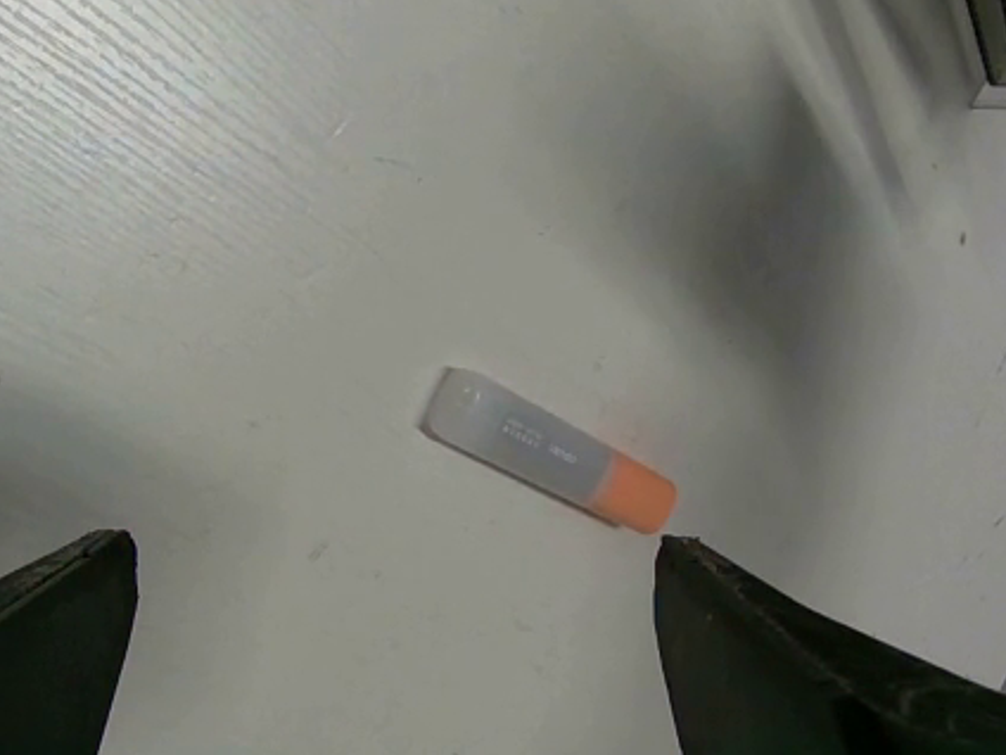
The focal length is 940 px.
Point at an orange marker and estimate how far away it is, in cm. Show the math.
Position in the image: (546, 449)
Edge pixels: (535, 487), (566, 423)
Size in the image = √((566 - 535)² + (487 - 423)²) = 71 px
Actual size ≈ 2.4 cm
Distance from the camera = focal length · actual size / size in the image = 940 · 2.4 / 71 = 31.8 cm
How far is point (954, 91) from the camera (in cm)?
41.8
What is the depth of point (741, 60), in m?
0.330
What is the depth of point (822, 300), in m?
0.405
